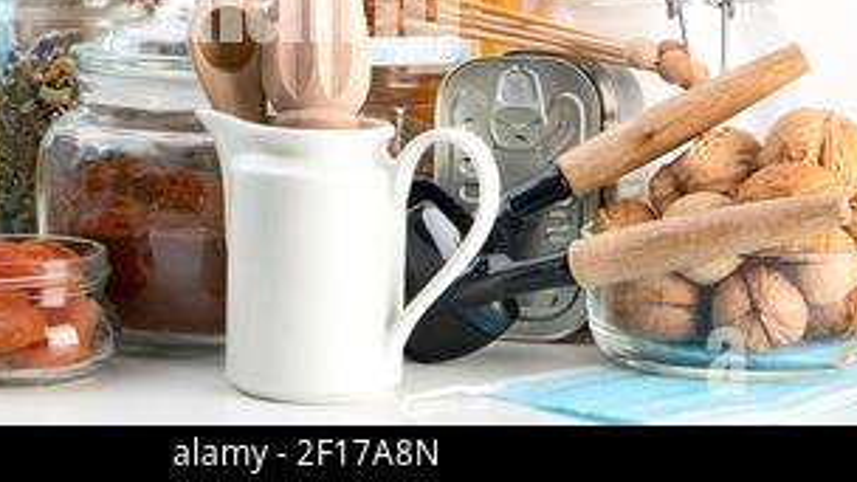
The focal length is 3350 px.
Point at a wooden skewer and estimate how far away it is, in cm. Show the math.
Position in the image: (545, 35)
Endpoints: (404, 9), (706, 71)
Size in pixels = √((706 - 404)² + (71 - 9)²) = 308 px
True size ≈ 14.1 cm
Depth = focal length · true size / size in pixels = 3350 · 14.1 / 308 = 153.4 cm
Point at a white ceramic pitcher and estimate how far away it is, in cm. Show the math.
Position in the image: (328, 255)
Endpoints: (303, 401), (348, 131)
Size in pixels = √((348 - 303)² + (401 - 131)²) = 274 px
True size ≈ 11.5 cm
Depth = focal length · true size / size in pixels = 3350 · 11.5 / 274 = 140.6 cm
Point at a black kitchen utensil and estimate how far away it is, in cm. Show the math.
Position in the image: (553, 184)
Endpoints: (407, 348), (796, 46)
Size in pixels = √((796 - 407)² + (348 - 46)²) = 492 px
True size ≈ 21.6 cm
Depth = focal length · true size / size in pixels = 3350 · 21.6 / 492 = 147.1 cm
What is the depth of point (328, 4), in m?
1.399
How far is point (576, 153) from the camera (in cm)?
147.7
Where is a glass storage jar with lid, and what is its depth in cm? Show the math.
Position in the image: (142, 184)
Endpoints: (116, 29), (170, 342)
Size in pixels = √((170 - 116)² + (342 - 29)²) = 318 px
True size ≈ 14.0 cm
Depth = focal length · true size / size in pixels = 3350 · 14.0 / 318 = 147.5 cm
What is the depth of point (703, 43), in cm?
155.7
